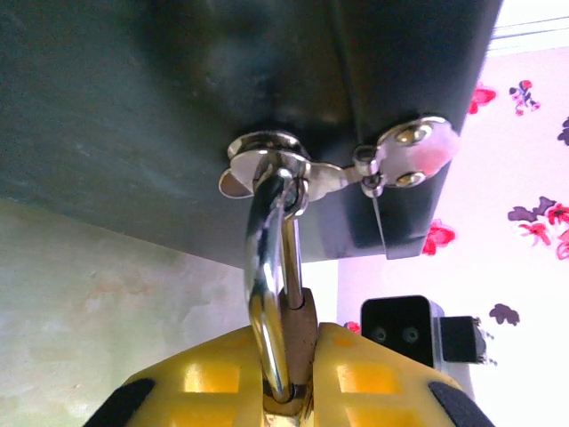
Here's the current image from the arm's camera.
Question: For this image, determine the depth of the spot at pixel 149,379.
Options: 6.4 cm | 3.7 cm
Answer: 6.4 cm

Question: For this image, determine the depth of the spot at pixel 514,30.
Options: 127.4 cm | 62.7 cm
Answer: 62.7 cm

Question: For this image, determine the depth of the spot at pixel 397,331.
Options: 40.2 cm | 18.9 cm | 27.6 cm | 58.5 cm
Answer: 18.9 cm

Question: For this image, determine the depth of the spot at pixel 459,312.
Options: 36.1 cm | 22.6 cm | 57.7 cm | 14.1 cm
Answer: 57.7 cm

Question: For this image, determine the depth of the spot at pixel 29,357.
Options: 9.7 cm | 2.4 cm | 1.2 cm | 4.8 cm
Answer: 9.7 cm

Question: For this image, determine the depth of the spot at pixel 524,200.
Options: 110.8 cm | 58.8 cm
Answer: 58.8 cm

